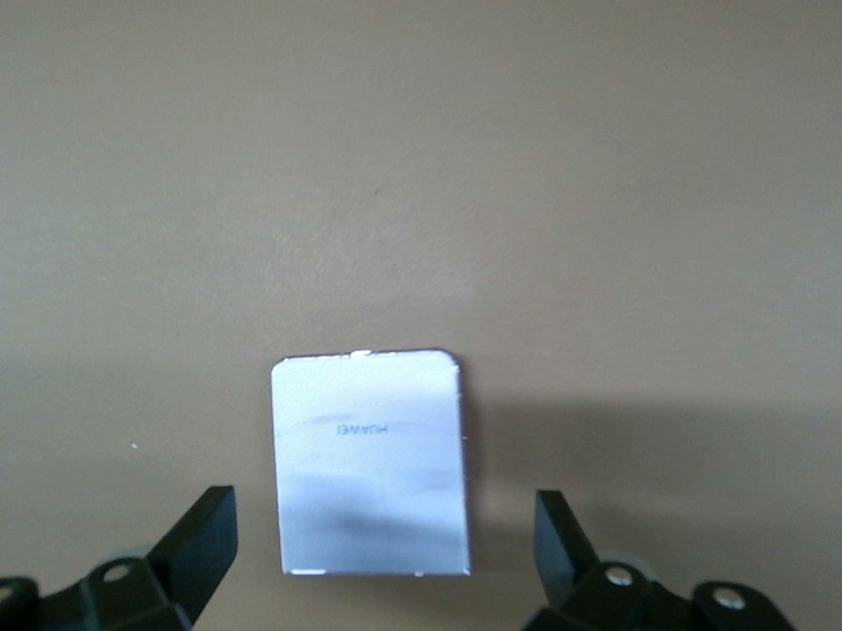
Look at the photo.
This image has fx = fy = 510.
the phone - width - 7.2cm
